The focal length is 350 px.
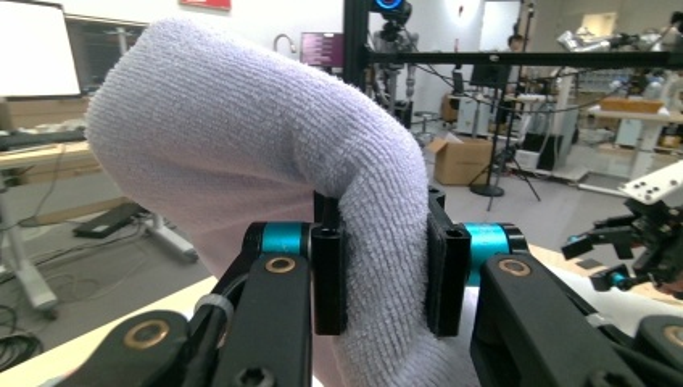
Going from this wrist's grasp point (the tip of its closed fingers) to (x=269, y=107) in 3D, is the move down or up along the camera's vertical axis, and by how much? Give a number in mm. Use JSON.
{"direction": "up", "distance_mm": 29}

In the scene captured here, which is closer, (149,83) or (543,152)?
(149,83)

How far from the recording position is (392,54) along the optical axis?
4.535 ft

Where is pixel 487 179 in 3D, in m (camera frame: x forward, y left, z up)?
(2.922, -1.216, 0.115)

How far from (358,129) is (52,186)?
77.81 inches

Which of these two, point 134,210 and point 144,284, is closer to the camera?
point 144,284

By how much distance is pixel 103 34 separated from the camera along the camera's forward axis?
2.079 m

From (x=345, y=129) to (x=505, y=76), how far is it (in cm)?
367.2

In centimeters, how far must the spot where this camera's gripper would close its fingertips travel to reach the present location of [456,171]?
304.1

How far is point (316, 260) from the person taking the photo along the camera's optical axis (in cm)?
7.8

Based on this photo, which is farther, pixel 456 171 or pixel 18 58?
pixel 456 171

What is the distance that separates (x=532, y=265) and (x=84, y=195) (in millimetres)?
2061

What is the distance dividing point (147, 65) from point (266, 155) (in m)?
0.040

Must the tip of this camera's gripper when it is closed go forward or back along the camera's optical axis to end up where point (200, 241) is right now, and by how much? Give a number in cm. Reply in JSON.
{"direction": "forward", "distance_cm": 1.8}

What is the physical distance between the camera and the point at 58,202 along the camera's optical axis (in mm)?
1596

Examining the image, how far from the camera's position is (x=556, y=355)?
0.050 metres

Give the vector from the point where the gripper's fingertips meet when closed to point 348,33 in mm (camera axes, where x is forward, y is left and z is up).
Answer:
(1319, -18, 666)

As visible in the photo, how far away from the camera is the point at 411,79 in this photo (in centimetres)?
390.4

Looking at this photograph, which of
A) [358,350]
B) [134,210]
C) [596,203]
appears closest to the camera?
[358,350]

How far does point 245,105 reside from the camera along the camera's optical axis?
0.089 m

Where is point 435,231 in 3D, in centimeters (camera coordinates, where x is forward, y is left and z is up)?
(8.0, -2.2, -0.9)

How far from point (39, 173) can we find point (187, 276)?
2.558 feet

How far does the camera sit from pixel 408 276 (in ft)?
0.267

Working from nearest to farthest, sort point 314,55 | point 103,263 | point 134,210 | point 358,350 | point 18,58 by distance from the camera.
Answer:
point 358,350 → point 18,58 → point 103,263 → point 134,210 → point 314,55

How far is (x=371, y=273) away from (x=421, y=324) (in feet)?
0.056

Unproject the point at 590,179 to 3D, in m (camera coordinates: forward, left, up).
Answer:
(3.213, -2.300, 0.128)

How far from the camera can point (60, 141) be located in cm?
133.1
